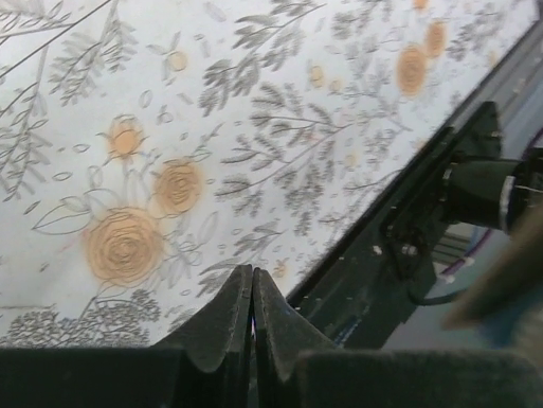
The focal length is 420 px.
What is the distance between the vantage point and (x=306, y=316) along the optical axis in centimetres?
31.0

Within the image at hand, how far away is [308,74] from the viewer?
0.271m

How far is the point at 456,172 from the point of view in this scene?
14.95 inches

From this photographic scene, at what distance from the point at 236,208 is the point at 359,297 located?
0.155m

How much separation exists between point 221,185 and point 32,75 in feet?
0.358

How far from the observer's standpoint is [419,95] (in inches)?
13.91

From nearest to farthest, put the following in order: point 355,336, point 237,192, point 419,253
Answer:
point 237,192 → point 355,336 → point 419,253

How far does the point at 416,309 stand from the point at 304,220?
19.6cm

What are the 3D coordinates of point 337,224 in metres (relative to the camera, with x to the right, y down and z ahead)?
(0.049, 0.015, 0.313)

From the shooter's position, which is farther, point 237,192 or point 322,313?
point 322,313

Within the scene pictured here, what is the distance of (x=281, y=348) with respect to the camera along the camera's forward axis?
0.075 meters

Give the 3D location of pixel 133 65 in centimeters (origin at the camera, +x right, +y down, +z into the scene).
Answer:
(-6.6, -6.6, 19.9)

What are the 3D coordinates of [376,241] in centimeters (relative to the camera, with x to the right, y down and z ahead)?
(8.8, 3.1, 35.0)

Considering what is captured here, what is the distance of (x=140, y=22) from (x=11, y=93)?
6.7cm

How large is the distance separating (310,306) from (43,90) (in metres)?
0.224

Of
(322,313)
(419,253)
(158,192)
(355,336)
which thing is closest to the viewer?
(158,192)

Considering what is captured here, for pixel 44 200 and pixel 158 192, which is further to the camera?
pixel 158 192

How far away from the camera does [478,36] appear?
39.9 cm

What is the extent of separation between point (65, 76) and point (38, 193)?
2.06 inches

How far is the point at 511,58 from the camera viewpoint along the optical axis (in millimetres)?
451

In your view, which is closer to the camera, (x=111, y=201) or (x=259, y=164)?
(x=111, y=201)

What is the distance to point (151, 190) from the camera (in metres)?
0.214

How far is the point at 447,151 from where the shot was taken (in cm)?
38.9
